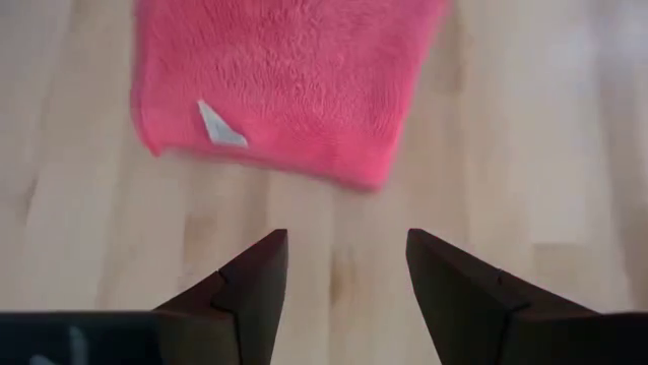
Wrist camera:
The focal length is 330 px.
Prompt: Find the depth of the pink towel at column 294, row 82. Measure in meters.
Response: 0.220 m

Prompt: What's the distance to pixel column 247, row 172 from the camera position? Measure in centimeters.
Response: 21.4 cm

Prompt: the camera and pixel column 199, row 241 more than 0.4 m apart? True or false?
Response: false

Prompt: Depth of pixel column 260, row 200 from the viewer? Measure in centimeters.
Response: 21.1 cm

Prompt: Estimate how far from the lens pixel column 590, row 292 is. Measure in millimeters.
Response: 222 mm

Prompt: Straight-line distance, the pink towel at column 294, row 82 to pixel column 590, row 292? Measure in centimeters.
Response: 24.5 cm

